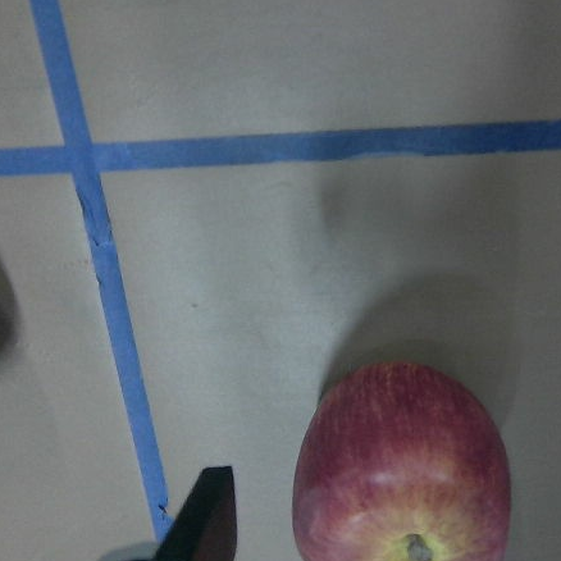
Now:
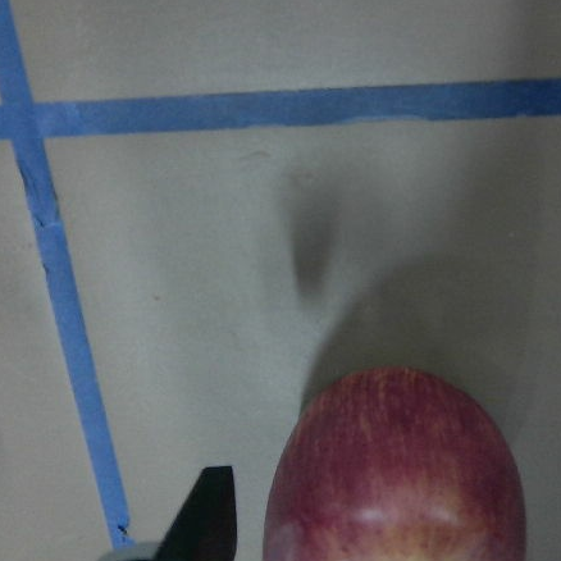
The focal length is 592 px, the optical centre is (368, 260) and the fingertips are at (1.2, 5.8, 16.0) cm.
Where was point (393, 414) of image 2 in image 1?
[399, 398]
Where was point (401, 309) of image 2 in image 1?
[404, 313]
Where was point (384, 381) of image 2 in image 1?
[391, 372]
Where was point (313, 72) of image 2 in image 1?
[327, 117]
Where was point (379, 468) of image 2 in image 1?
[389, 440]
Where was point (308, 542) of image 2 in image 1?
[332, 500]
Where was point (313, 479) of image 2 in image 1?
[334, 451]
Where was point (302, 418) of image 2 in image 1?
[322, 404]
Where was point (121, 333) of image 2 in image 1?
[163, 336]
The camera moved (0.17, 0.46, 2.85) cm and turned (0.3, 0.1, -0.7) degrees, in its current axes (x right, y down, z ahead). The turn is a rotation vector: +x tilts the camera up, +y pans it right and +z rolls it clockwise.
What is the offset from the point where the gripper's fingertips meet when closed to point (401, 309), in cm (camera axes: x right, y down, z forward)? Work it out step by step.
Match in image 1: (404, 313)
Lens distortion: small
With the camera's turn undone = (404, 313) rotated by (-0.3, -0.1, 0.7) degrees = (402, 317)
Parallax in y = 317 - 309 = 8 px, too small to triangulate
Depth by eye ≈ 16.7 cm
Right of the camera = (x - centre x) · depth / focal length = (401 - 368) · 16.7 / 592 = 0.9 cm
Down from the camera = (y - centre y) · depth / focal length = (309 - 260) · 16.7 / 592 = 1.4 cm
Offset = (right, down, depth) - fingertips = (0.9, 1.4, 16.7) - (1.2, 5.8, 16.0) = (-0.3, -4.4, 0.7) cm
Between the fingers? no
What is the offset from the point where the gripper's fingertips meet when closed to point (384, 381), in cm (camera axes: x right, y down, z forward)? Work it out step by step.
Match in image 1: (391, 372)
Lens distortion: small
With the camera's turn undone = (391, 372) rotated by (-0.3, -0.1, 0.7) degrees = (389, 375)
Parallax in y = 375 - 381 = -6 px, too small to triangulate
Depth by eye ≈ 16.7 cm
Right of the camera = (x - centre x) · depth / focal length = (384 - 368) · 16.7 / 592 = 0.5 cm
Down from the camera = (y - centre y) · depth / focal length = (381 - 260) · 16.7 / 592 = 3.4 cm
Offset = (right, down, depth) - fingertips = (0.5, 3.4, 16.7) - (1.2, 5.8, 16.0) = (-0.7, -2.4, 0.7) cm
Between the fingers? no
